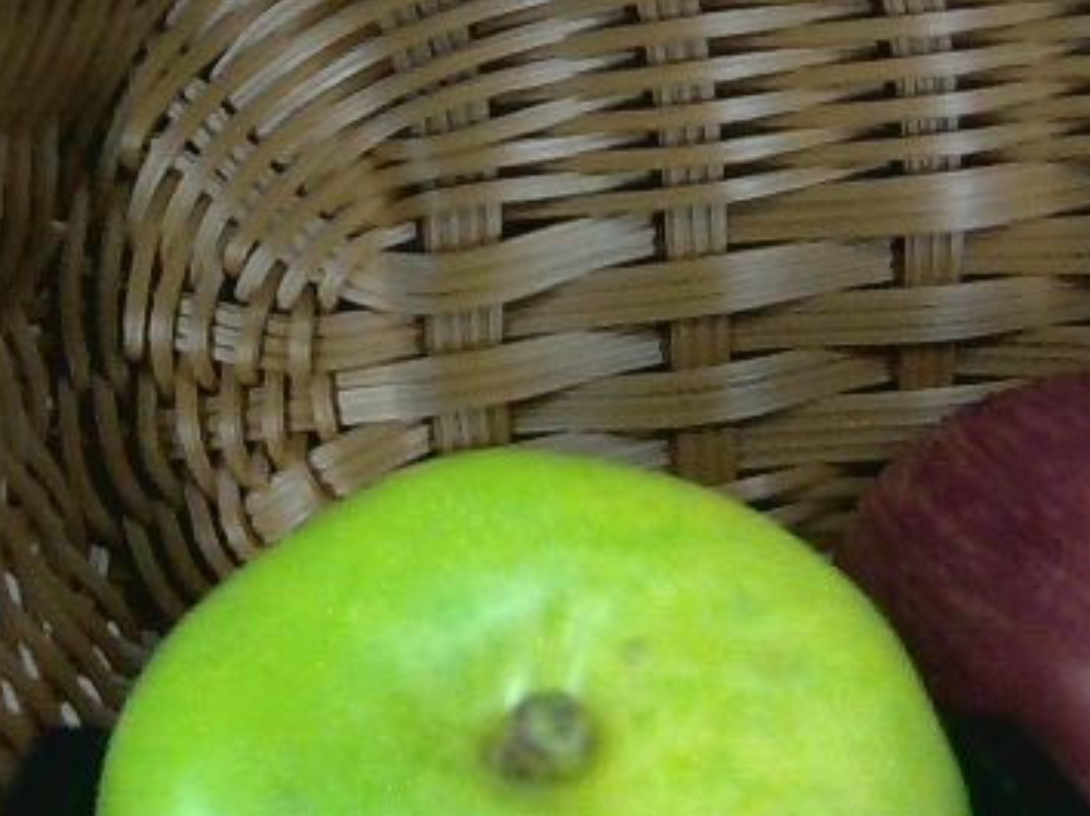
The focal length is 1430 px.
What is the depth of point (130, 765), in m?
0.128
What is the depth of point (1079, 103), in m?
0.201
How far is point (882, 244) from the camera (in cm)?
20.6
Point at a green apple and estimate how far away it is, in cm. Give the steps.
Position in the image: (540, 719)
Edge pixels: (124, 715), (934, 715)
Size in the image = 934 - 124 = 810 px
Actual size ≈ 7.5 cm
Depth = focal length · actual size / size in the image = 1430 · 7.5 / 810 = 13.2 cm
